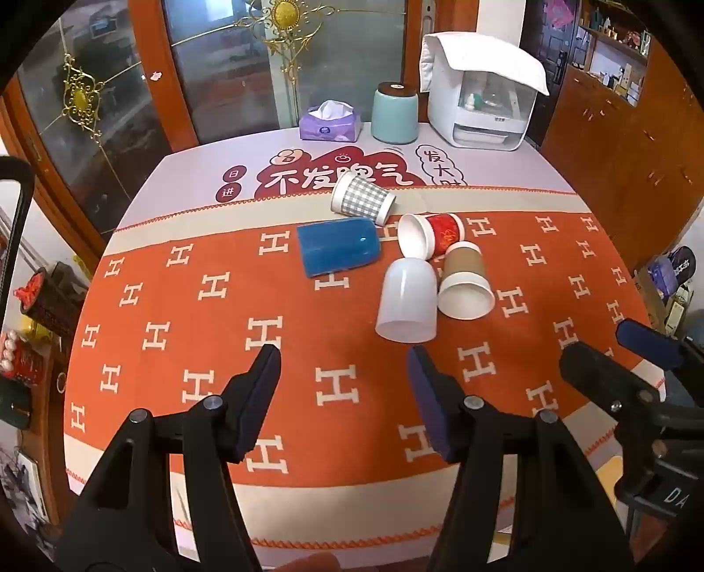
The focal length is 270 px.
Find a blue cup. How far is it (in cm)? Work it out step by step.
Location: (338, 245)
Edge pixels: (301, 252), (377, 236)
Size in the image = sqrt((377 - 301)^2 + (252 - 236)^2) = 78 px
Actual size: about 10.3 cm
Distance from the camera = focal length * actual size / size in the image = 270 * 10.3 / 78 = 35.7 cm
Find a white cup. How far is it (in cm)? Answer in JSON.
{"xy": [407, 318], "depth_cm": 28.1}
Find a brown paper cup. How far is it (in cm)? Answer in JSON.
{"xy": [465, 296], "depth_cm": 32.1}
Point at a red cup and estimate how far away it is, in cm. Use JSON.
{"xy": [426, 237], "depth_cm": 33.5}
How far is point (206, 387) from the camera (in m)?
0.289
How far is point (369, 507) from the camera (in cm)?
21.3
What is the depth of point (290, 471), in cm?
23.8
